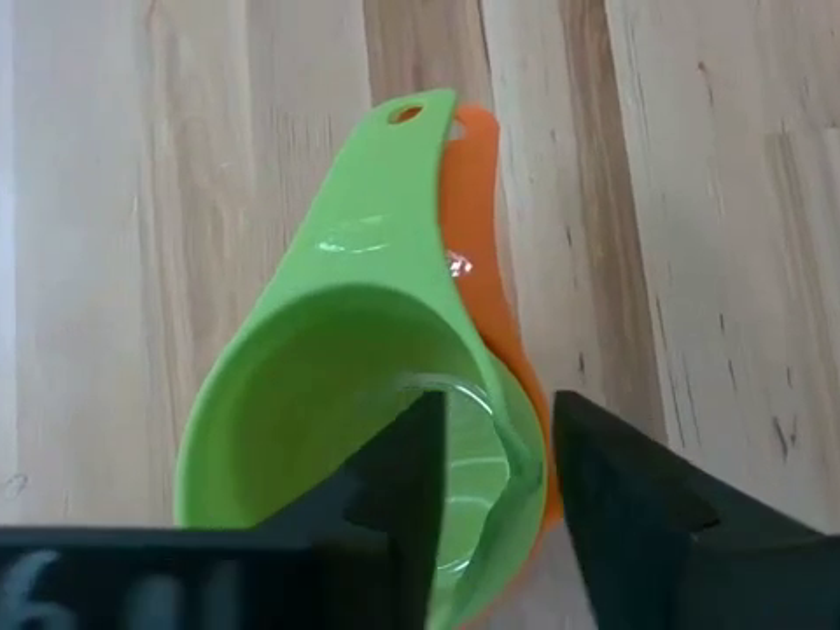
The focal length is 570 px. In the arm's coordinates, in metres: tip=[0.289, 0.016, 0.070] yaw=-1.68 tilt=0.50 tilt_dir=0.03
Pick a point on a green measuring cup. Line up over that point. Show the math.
Green measuring cup: at (356, 338)
Where the gripper would land: (504, 413)
Offset right in the image ≈ -0.033 m
Offset up in the image ≈ 0.017 m
Image right, in the arm's axes = (cos(yaw), sin(yaw)) = (cos(-1.68), sin(-1.68)) = (-0.109, -0.994)
Image up, in the arm's axes = (-sin(yaw), cos(yaw)) = (0.994, -0.109)
Move = offset right × image right + offset up × image up = -0.033 × (-0.109, -0.994) + 0.017 × (0.994, -0.109) = (0.020, 0.031) m
Goal = tip + move = (0.289, 0.016) + (0.020, 0.031) = (0.309, 0.047) m
Length of the move = √(0.020² + 0.031²) = 0.037 m
Lined up before the move (within 0.02 m)? 0.037 ≥ 0.02, so no
